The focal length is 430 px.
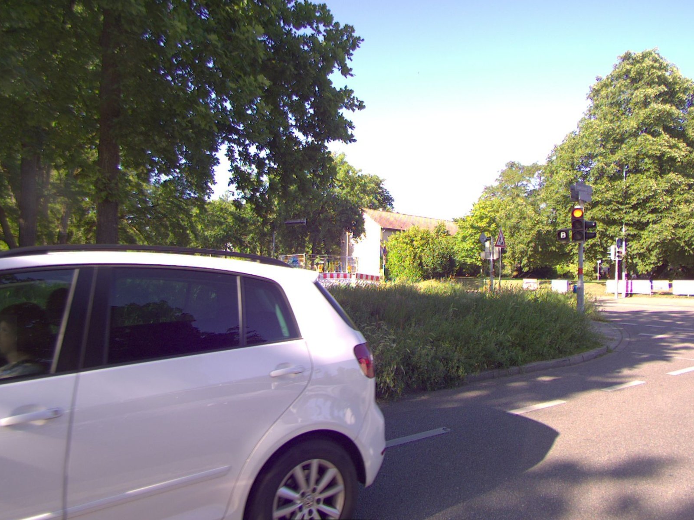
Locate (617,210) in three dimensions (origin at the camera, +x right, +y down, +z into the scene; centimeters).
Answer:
(1816, -322, 2938)

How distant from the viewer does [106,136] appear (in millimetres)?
5427

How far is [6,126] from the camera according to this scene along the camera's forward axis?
7.60 metres

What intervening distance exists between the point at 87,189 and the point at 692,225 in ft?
99.6

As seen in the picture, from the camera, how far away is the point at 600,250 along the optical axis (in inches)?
1207

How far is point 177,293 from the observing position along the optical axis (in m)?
2.28

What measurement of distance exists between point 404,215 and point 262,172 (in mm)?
59227

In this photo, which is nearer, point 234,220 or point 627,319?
point 627,319

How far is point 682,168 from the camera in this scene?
2831cm

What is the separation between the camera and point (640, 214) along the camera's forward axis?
2853cm

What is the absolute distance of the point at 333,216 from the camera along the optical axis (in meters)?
31.7

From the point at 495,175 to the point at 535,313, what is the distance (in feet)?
190

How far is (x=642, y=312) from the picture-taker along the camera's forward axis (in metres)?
16.1

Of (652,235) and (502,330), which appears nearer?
(502,330)

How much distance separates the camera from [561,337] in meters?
8.19

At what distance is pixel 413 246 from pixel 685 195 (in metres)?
25.6

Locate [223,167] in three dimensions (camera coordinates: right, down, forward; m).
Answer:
(-2.26, -1.62, 7.75)

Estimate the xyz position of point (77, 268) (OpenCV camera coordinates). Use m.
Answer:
(-1.35, 0.04, 2.10)

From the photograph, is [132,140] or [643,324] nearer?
[132,140]

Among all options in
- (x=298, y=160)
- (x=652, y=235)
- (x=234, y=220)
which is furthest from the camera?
(x=234, y=220)

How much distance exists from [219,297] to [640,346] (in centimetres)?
945

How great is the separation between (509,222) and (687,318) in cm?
2075

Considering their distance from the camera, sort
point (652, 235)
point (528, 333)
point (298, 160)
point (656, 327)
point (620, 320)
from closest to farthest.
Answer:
point (298, 160) < point (528, 333) < point (656, 327) < point (620, 320) < point (652, 235)
